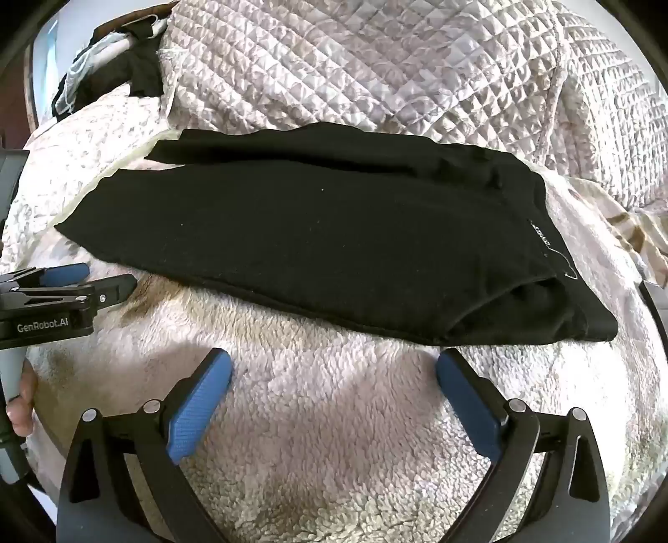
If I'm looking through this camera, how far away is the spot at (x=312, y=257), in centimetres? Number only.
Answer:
14.7
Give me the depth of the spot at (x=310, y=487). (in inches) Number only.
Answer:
2.8
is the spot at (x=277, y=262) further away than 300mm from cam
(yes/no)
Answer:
no
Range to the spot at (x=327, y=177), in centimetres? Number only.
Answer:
22.7
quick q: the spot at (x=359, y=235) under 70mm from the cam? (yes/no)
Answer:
no
